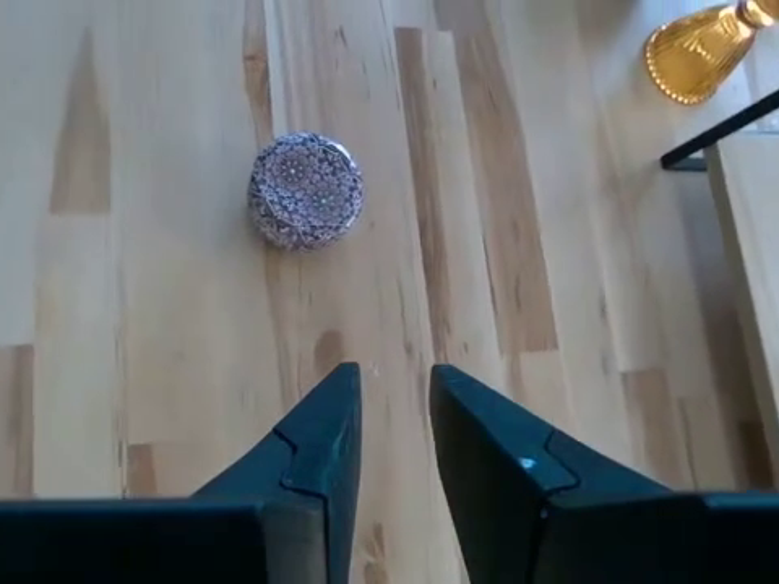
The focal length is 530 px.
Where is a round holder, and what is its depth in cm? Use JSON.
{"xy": [305, 179], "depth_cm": 28.3}
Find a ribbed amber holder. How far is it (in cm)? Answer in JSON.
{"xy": [695, 49], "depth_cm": 39.5}
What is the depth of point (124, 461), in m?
0.273
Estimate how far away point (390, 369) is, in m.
0.317
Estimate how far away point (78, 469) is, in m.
0.267
